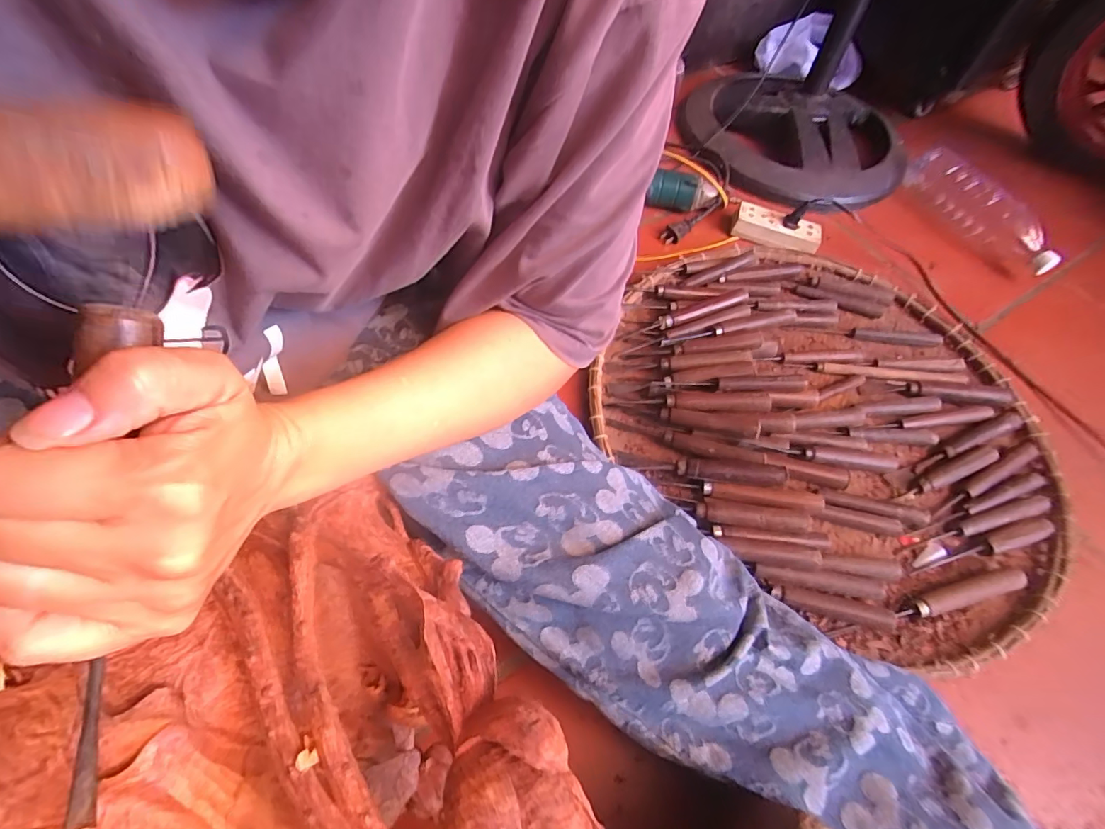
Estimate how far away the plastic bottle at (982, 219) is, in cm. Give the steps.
Endpoints: (913, 159), (1054, 269)
Actual size ≈ 27.2 cm
Apparent size = √((1054 - 913)² + (269 - 159)²) = 179 px
Focal length ≈ 480 px
Distance = focal length · actual size / apparent size = 480 · 27.2 / 179 = 72.9 cm
